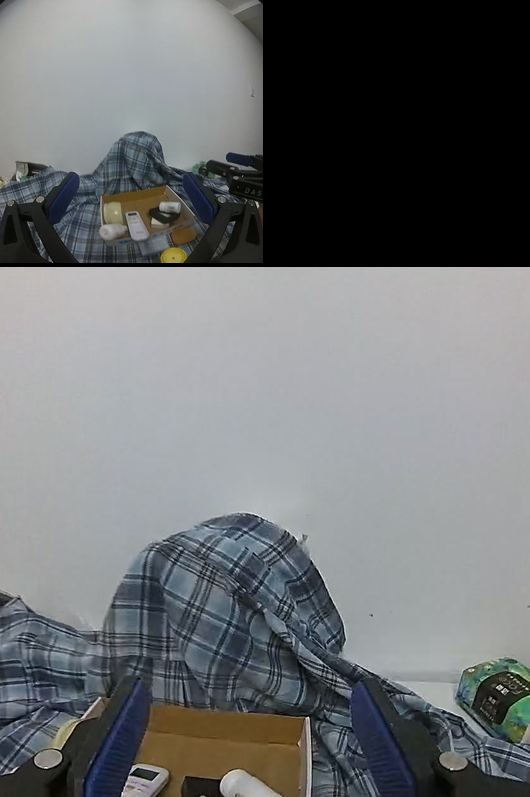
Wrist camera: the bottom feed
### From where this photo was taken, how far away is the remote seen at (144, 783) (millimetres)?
That's 284 millimetres.

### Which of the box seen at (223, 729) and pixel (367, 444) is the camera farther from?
That would be pixel (367, 444).

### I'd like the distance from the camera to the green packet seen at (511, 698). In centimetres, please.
About 34.8 centimetres from the camera.

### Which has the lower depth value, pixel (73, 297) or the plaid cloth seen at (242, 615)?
The plaid cloth seen at (242, 615) is nearer the lens.

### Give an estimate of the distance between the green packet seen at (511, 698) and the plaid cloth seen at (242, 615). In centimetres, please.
Approximately 32.2 centimetres.

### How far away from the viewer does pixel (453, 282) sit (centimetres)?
It's roughly 39.6 centimetres from the lens.

